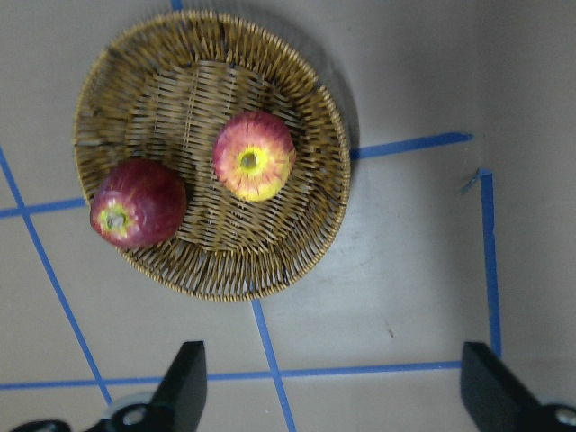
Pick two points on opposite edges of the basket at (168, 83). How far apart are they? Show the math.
Physical span ≈ 24.8 cm
Edges: (133, 27), (292, 282)
Apparent span = √((292 - 133)² + (282 - 27)²) = 301 px
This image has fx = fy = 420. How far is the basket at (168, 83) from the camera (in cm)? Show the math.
Distance = focal length × physical span / apparent span = 420 × 24.8 / 301 = 34.6 cm
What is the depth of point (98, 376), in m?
0.499
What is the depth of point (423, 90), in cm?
33.5
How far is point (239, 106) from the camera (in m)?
0.347
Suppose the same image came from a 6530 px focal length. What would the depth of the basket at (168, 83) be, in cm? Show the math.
Distance = focal length × physical span / apparent span = 6530 × 24.8 / 301 = 538.0 cm
